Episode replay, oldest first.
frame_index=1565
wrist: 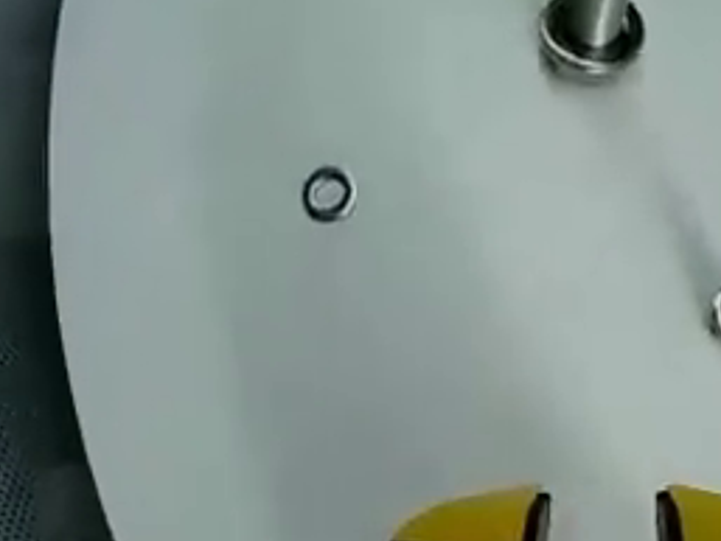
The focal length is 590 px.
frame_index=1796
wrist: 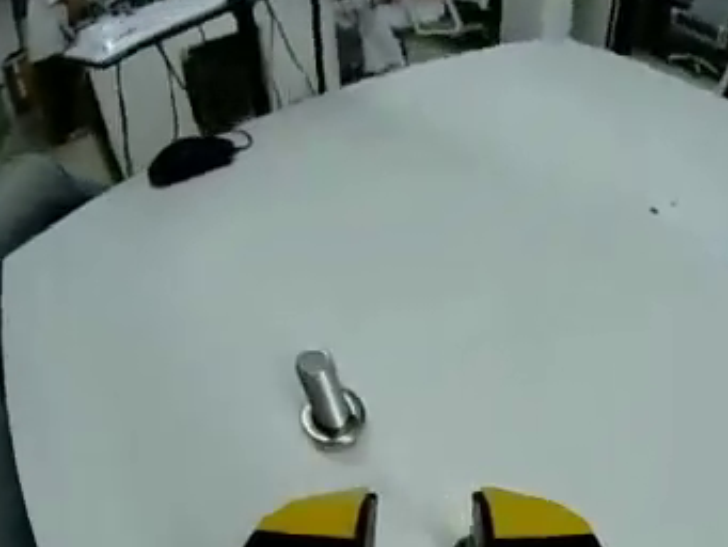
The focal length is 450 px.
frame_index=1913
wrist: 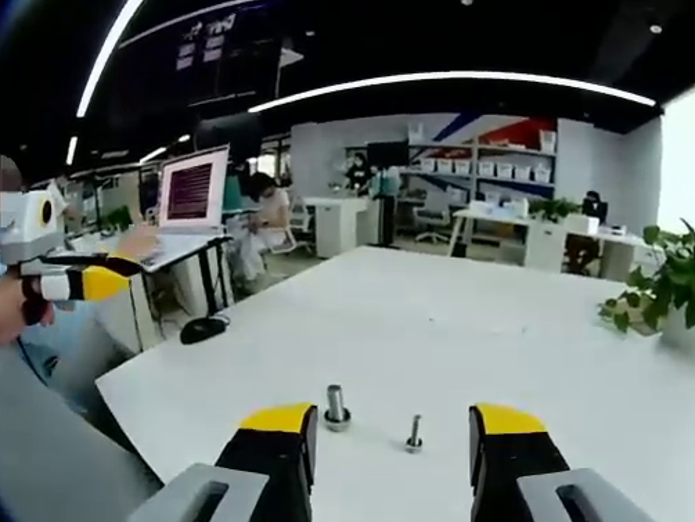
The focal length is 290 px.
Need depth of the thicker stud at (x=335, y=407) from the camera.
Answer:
That's 33.6 centimeters.
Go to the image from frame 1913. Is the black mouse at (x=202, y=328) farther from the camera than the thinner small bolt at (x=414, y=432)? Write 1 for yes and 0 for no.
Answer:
1
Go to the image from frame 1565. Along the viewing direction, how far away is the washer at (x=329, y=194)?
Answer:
The washer at (x=329, y=194) sits about 19.9 centimeters away.
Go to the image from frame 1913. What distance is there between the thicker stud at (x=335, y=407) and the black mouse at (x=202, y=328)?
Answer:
roughly 39.4 centimeters
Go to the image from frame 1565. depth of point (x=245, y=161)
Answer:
Point (x=245, y=161) sits about 21.1 centimeters away.
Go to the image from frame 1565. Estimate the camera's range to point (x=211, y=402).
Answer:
19.0 centimeters, roughly.
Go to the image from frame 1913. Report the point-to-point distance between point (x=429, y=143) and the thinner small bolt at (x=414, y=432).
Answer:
About 600.8 centimeters, straight-line.
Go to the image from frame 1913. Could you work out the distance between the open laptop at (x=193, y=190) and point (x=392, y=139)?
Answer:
I get 571.1 centimeters.
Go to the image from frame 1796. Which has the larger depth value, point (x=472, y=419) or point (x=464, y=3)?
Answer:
It's point (x=464, y=3).
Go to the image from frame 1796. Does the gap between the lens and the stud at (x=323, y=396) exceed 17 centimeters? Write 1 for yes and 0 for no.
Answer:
1
